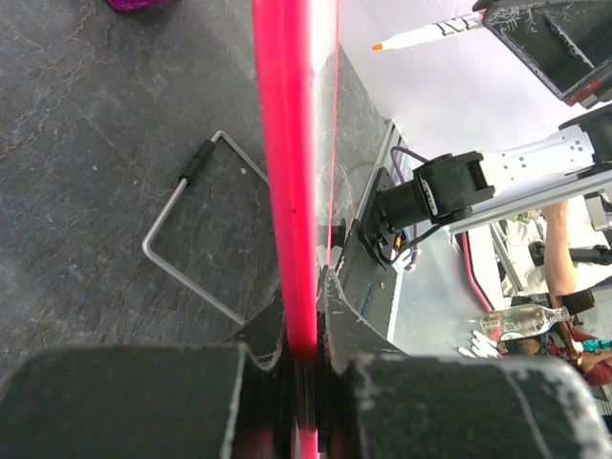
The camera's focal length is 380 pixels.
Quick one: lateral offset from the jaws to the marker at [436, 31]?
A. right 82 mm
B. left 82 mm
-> A. right 82 mm
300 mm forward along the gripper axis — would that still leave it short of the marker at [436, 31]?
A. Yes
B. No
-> B. No
